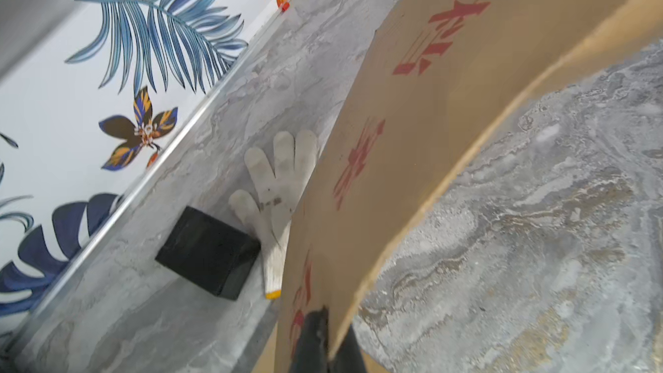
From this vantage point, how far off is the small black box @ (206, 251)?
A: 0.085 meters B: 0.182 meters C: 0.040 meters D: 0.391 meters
D: 0.391 meters
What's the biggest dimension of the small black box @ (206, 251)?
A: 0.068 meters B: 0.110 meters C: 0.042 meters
B: 0.110 meters
